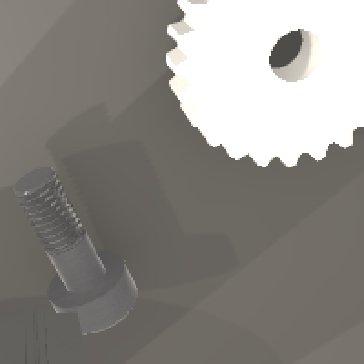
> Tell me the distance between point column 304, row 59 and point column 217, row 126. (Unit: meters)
Approx. 0.03 metres.
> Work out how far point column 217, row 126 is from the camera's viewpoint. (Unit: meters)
Approx. 0.16 metres.
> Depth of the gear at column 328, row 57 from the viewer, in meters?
Approx. 0.16 metres.
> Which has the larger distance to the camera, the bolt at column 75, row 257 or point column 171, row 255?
Point column 171, row 255.
